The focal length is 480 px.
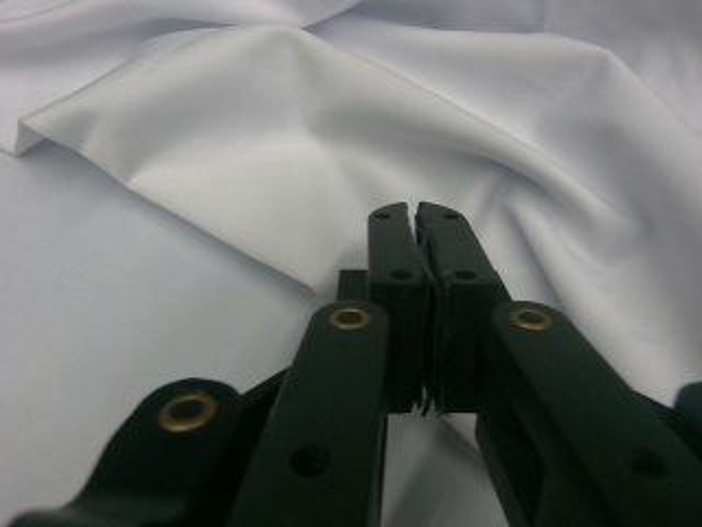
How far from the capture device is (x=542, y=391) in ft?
0.20

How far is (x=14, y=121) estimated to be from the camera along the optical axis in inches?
5.45

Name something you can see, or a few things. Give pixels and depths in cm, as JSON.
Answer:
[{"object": "white cloth", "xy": [297, 121], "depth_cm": 12.4}]

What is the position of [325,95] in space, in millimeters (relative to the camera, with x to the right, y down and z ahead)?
(-6, -43, 122)

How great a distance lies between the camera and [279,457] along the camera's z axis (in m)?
0.05

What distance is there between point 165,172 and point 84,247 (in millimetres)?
28

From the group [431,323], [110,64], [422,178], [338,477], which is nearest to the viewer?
[338,477]

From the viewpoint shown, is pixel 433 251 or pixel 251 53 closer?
pixel 433 251

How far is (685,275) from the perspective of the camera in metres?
0.10

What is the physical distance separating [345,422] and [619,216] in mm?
80

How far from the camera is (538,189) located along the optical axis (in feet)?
0.34

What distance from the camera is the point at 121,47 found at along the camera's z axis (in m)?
0.15

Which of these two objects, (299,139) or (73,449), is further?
(299,139)

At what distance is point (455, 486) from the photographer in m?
0.09

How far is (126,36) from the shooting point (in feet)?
0.48

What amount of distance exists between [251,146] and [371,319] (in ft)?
0.21

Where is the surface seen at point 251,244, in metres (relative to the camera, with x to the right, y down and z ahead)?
(-0.021, -0.004, 0.104)

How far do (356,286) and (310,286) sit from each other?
0.01 m
